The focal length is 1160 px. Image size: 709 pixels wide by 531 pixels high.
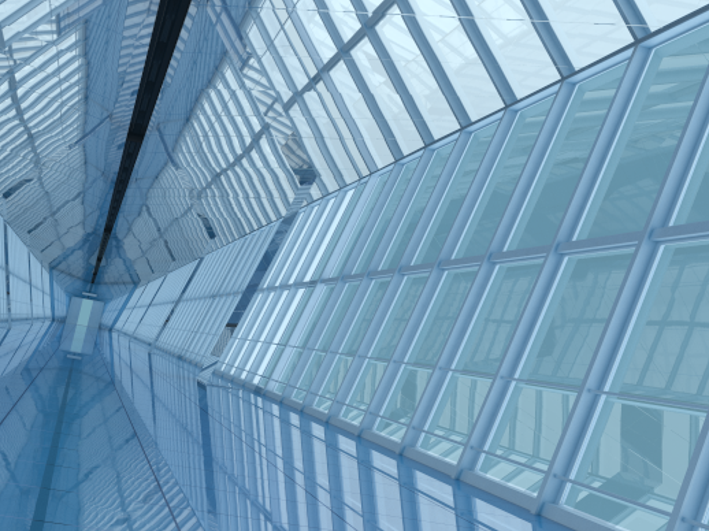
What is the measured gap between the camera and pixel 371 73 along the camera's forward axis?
43.4 feet

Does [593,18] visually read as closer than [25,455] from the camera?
No

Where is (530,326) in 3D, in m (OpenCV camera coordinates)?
(1.68, 0.55, 11.36)

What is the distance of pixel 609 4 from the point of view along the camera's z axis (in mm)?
10189

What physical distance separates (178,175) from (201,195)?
13.3ft

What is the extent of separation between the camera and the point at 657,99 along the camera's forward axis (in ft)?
122

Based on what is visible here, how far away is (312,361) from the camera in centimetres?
3398

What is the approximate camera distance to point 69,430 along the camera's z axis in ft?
30.5

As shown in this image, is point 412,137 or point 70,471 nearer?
point 70,471

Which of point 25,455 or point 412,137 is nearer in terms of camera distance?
point 25,455

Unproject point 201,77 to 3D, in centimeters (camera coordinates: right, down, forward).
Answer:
(-177, -216, 1335)

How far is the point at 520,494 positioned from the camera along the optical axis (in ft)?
31.8

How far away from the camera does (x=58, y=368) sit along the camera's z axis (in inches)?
734

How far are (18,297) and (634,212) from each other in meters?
35.1

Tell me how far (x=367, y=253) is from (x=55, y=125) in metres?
16.0

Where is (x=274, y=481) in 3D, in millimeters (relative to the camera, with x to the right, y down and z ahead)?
(-525, 1383, 8299)

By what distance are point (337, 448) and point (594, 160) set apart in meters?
3.87

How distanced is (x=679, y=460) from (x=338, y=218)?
15.6 meters

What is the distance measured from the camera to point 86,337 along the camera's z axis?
165 feet

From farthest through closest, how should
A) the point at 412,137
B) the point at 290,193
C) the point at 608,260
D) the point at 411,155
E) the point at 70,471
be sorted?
the point at 608,260, the point at 290,193, the point at 411,155, the point at 412,137, the point at 70,471

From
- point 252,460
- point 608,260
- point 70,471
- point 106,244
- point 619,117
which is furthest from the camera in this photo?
point 106,244

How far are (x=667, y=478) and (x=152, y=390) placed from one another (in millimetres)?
20849

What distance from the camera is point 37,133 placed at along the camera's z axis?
71.8 feet
